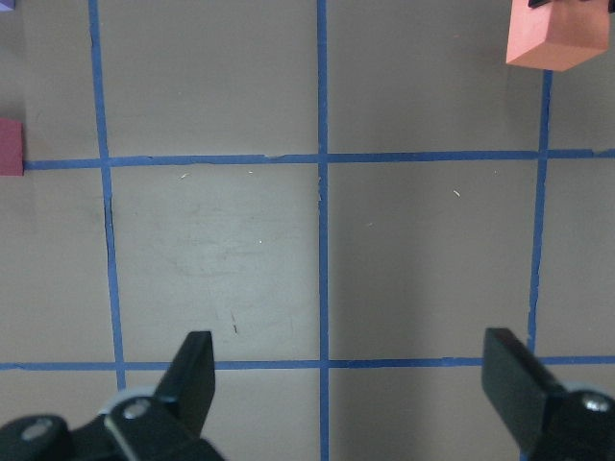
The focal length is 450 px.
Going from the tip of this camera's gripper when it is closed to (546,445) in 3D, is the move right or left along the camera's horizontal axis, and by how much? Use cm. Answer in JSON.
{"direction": "right", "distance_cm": 3.1}

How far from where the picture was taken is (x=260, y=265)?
1.664 feet

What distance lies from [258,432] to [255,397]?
45 mm

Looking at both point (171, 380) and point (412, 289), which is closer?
point (171, 380)

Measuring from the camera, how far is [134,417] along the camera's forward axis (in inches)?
3.78

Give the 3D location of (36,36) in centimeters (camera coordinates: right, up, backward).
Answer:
(-29.5, 20.3, -47.2)

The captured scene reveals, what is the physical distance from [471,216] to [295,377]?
27.3 centimetres

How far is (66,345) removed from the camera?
522 mm

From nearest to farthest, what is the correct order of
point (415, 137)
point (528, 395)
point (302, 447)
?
point (528, 395), point (415, 137), point (302, 447)

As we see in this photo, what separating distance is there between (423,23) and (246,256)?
0.31m

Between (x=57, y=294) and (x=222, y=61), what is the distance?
1.056 ft

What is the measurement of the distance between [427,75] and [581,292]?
301 mm

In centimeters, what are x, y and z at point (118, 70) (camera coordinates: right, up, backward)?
(-20.9, 16.9, -47.7)

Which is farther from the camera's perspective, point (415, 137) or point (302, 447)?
point (302, 447)

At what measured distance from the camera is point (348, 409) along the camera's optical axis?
531 millimetres

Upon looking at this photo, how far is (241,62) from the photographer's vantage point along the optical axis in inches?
18.72

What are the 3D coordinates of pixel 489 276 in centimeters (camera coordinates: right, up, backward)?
(19.7, -5.3, -50.8)

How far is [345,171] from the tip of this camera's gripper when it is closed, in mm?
348

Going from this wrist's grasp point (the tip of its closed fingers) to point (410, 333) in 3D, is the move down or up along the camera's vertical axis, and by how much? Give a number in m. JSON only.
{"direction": "down", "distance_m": 0.082}

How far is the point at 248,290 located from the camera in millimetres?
511

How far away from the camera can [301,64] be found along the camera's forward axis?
1.561 feet

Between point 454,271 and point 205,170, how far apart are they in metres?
0.30

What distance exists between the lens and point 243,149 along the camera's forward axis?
48.9cm

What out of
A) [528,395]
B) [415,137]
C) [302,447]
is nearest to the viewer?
[528,395]

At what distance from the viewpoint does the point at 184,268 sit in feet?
1.67

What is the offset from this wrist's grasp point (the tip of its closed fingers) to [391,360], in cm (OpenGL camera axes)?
(7.7, -11.5, -36.3)
